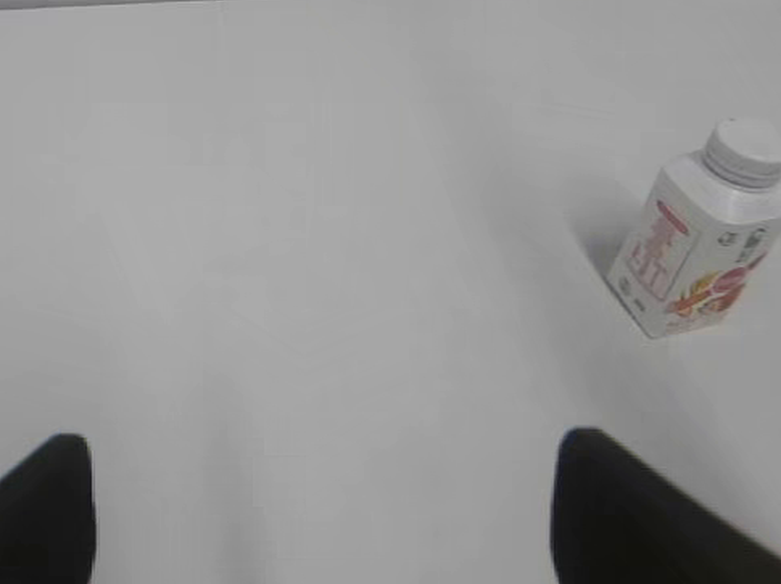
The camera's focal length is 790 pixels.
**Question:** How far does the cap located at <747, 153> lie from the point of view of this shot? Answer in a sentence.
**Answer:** Seen from the camera, the cap located at <747, 153> lies at a depth of 38.1 centimetres.

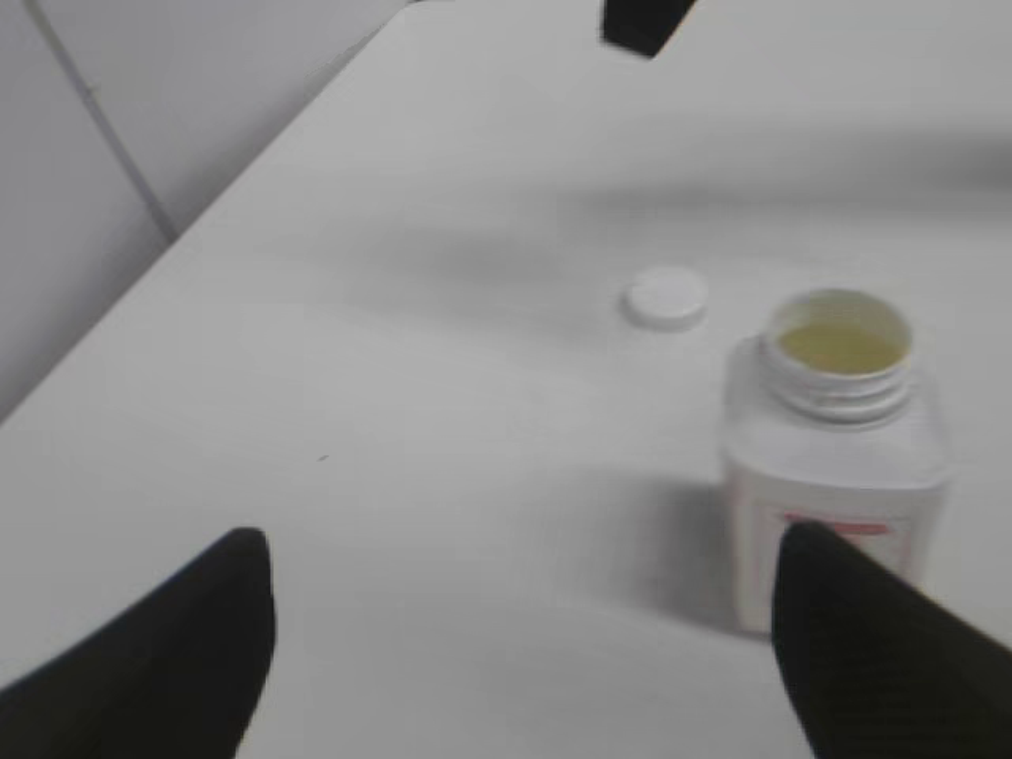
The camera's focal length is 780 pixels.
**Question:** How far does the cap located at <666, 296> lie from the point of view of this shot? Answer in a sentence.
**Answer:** Seen from the camera, the cap located at <666, 296> lies at a depth of 36.6 centimetres.

